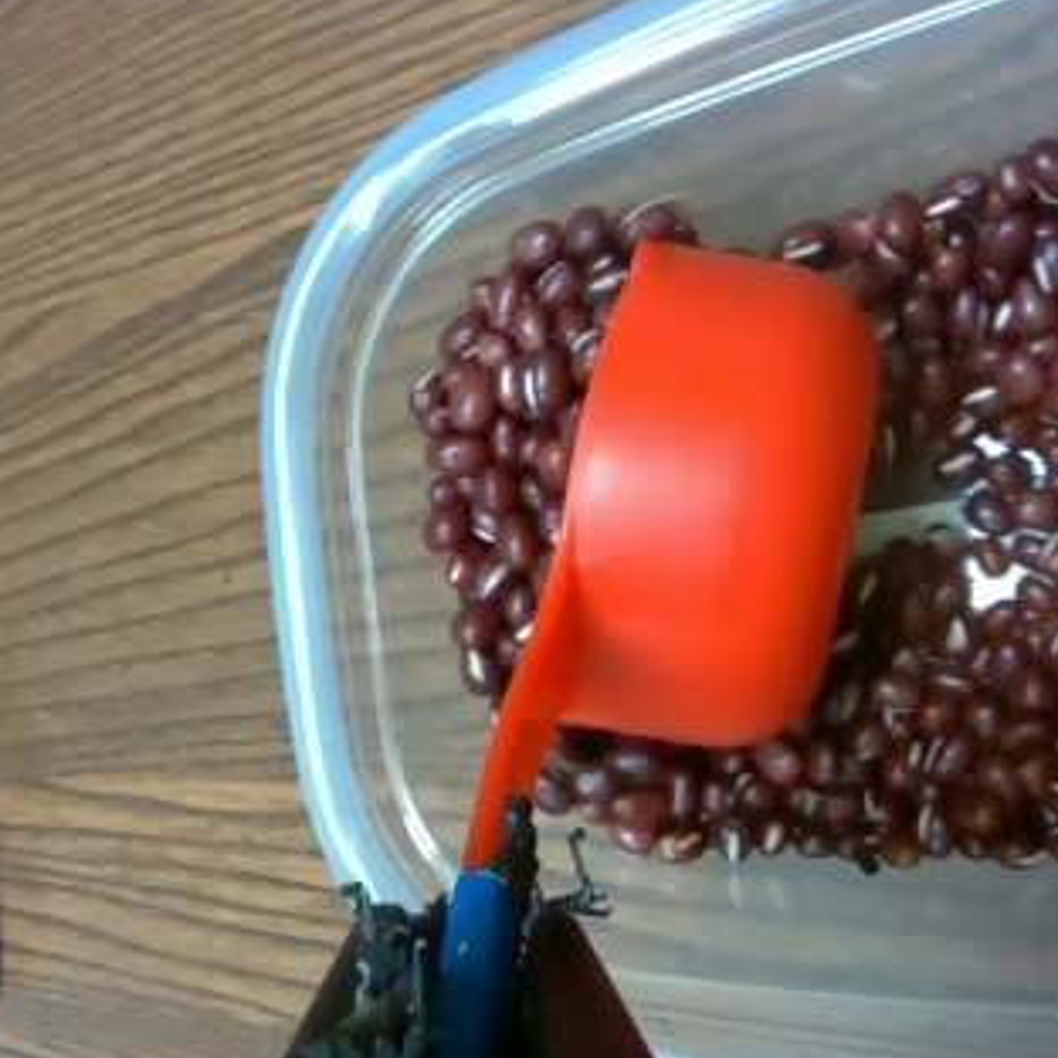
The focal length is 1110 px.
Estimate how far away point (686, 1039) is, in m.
0.195
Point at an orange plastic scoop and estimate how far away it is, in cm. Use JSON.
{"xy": [673, 656], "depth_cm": 12.2}
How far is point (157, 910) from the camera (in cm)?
26.3
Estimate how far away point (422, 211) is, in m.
0.135
